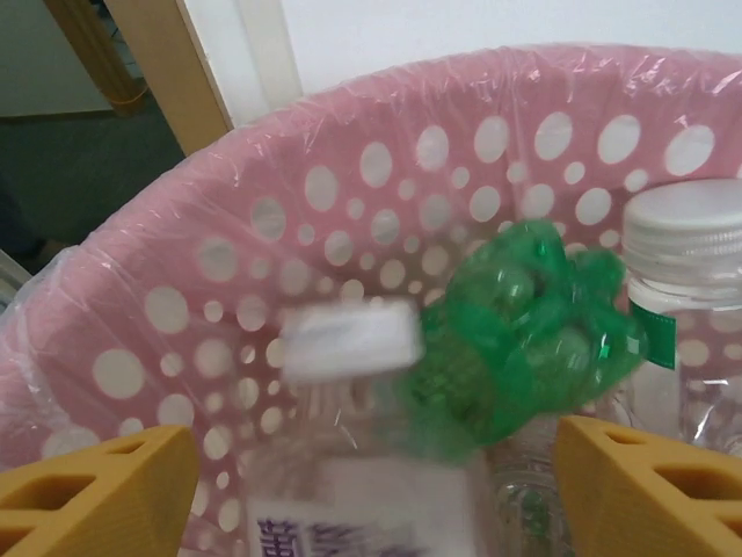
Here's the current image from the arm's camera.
> What's the straight-line gap from fingertip to the crushed green bottle at (522, 337) in mm? Reply in plain English.
The crushed green bottle at (522, 337) is 63 millimeters away.
